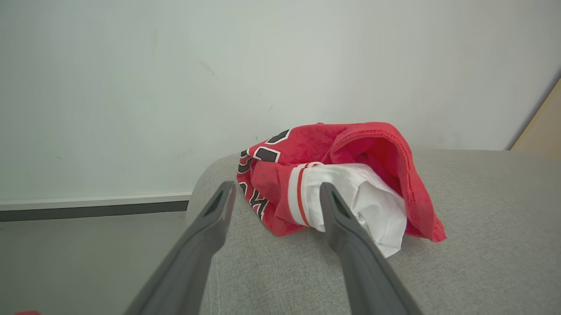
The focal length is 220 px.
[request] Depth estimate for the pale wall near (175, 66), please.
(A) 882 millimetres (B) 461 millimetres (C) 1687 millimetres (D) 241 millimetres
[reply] (B) 461 millimetres
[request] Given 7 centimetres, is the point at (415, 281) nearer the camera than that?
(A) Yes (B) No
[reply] (B) No
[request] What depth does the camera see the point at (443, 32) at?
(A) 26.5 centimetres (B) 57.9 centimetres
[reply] (B) 57.9 centimetres
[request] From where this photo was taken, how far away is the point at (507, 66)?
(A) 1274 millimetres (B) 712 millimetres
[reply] (B) 712 millimetres
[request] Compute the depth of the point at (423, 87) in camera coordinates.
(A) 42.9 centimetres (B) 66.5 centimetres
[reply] (B) 66.5 centimetres
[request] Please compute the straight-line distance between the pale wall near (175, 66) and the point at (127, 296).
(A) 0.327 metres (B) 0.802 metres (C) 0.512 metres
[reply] (C) 0.512 metres
